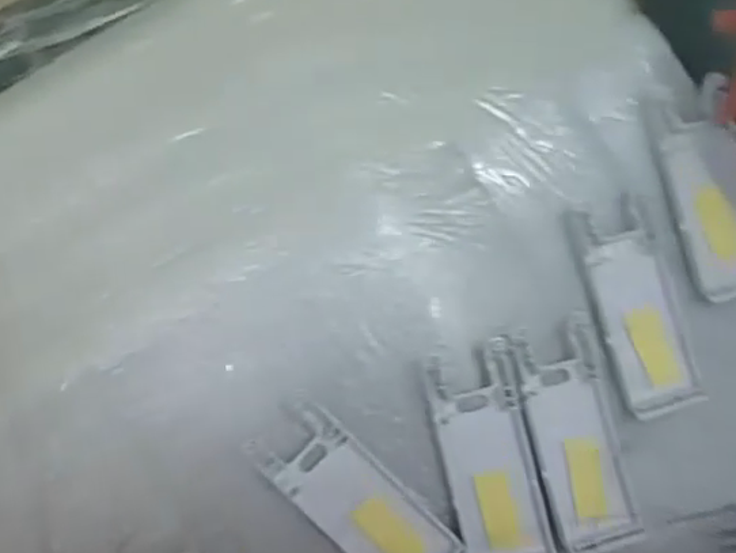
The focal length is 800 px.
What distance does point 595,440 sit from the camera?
0.369 metres

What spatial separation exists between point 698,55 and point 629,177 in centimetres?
7.1

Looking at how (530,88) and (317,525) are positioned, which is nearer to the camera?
(317,525)

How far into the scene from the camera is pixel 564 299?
1.236ft

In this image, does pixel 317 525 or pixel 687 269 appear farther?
pixel 687 269

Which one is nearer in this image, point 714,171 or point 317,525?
point 317,525

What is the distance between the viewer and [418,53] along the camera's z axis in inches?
14.82

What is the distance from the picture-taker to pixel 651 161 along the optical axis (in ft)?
1.283

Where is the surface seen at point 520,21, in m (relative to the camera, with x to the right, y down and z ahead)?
(0.073, -0.121, 0.387)

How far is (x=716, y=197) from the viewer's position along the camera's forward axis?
1.285ft

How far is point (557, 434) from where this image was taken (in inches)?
14.43

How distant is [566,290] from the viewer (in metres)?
0.379

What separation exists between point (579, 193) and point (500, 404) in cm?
10.7

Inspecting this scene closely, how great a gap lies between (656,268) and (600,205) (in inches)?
1.60

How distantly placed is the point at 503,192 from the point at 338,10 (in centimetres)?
11.3

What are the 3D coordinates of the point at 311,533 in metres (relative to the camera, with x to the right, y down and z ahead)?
(-0.025, 0.114, 0.351)

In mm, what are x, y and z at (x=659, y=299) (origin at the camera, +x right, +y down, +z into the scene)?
(139, 11, 384)

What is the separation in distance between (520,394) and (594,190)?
10.4cm

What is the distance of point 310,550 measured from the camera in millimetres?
350

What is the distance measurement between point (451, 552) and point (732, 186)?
0.723ft

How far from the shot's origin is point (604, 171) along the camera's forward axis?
38.7cm
